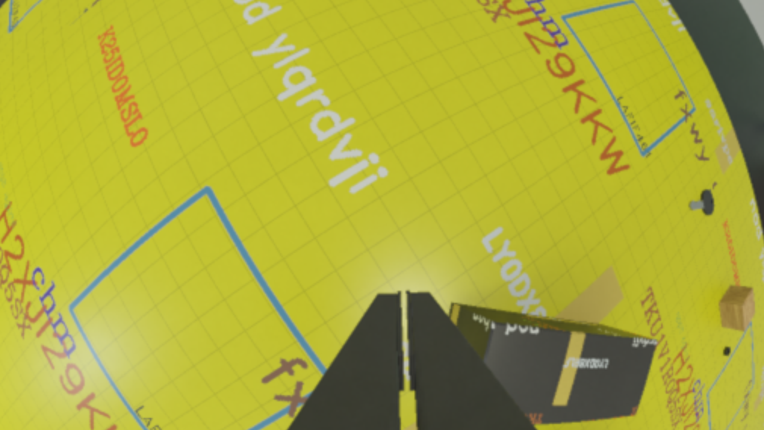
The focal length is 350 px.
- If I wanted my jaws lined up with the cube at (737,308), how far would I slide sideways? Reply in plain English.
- Measured left/right from the fingertips, the cube at (737,308) sits 11.6 inches right.
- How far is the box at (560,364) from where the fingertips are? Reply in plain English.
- From the fingertips, the distance to the box at (560,364) comes to 3.3 inches.
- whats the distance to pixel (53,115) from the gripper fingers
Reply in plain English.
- Measured from the fingertips, pixel (53,115) is 9.4 inches away.
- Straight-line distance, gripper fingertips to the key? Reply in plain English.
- The Euclidean distance from the gripper fingertips to the key is 11.2 inches.
